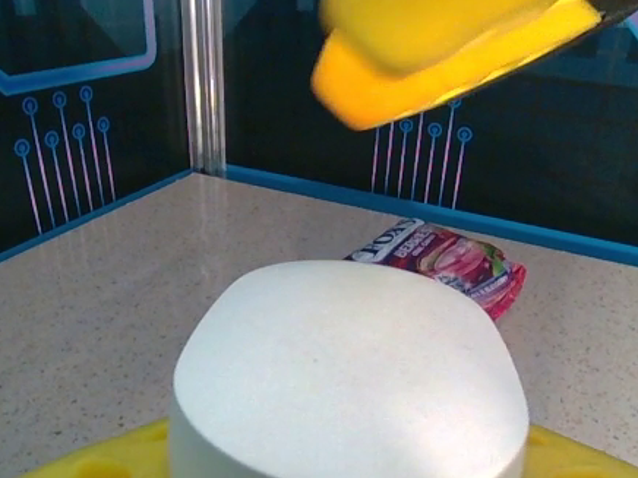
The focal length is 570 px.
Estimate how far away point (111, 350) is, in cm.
42.1
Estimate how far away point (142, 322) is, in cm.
45.6
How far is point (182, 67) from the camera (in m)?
0.769
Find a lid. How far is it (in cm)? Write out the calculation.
Location: (351, 412)
Endpoints: (173, 416), (527, 416)
Apparent size = 527 - 173 = 354 px
True size ≈ 3.7 cm
Depth = focal length * true size / apparent size = 570 * 3.7 / 354 = 6.0 cm
